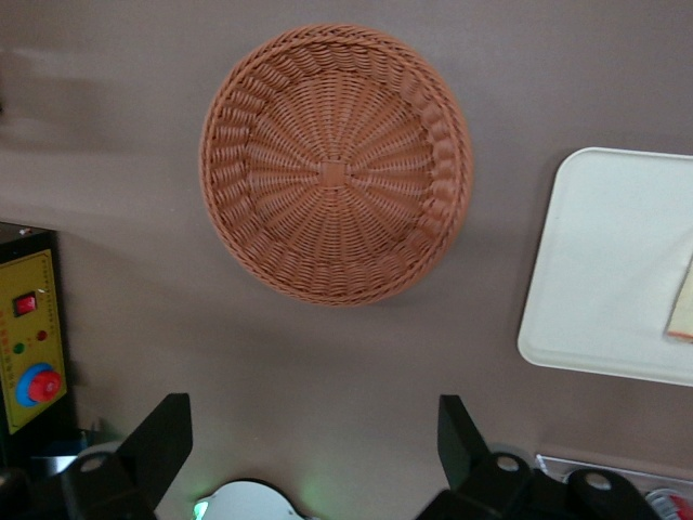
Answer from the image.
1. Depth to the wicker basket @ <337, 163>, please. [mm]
476 mm
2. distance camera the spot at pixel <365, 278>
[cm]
49.4 cm
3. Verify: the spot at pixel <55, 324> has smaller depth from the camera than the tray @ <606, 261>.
No
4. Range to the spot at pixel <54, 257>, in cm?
58.4 cm
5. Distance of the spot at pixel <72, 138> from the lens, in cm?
53.0 cm
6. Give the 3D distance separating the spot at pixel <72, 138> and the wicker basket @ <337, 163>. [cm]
34.6 cm
